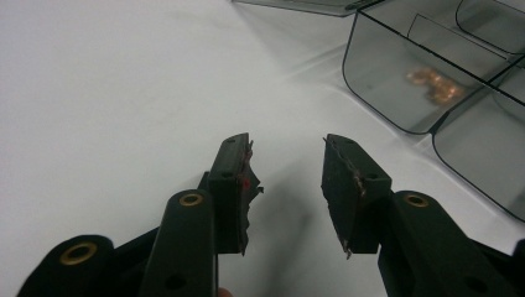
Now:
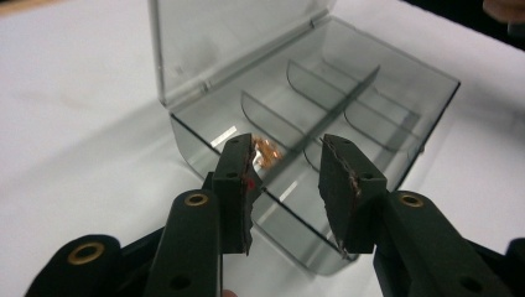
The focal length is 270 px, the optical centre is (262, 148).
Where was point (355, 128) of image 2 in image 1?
out of view
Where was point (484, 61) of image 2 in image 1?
out of view
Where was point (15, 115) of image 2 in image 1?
[170, 31]
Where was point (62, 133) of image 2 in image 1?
[213, 48]
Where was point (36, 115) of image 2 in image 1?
[188, 32]
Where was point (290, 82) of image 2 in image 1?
[457, 19]
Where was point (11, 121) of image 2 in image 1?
[168, 35]
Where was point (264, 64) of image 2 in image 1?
out of view
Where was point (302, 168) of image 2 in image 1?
[488, 111]
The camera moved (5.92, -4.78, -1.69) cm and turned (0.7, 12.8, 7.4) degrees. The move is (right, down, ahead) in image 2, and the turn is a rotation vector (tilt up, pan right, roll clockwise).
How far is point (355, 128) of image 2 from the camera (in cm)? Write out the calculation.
In image 1: out of view, so can't triangulate
Estimated depth ≈ 22.3 cm
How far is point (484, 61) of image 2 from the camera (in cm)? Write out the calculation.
In image 1: out of view, so can't triangulate
Estimated depth ≈ 32.5 cm
